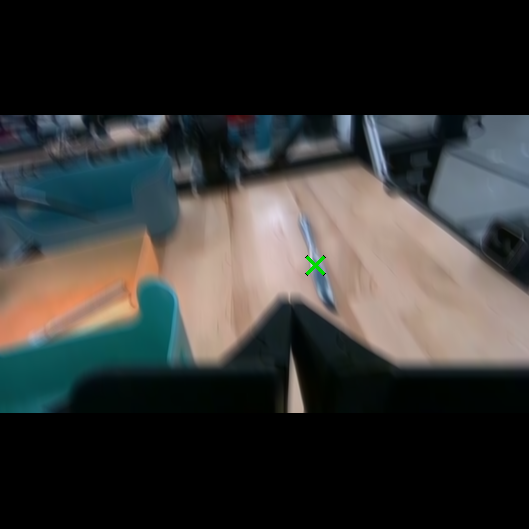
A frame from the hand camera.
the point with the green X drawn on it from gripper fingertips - 289 mm
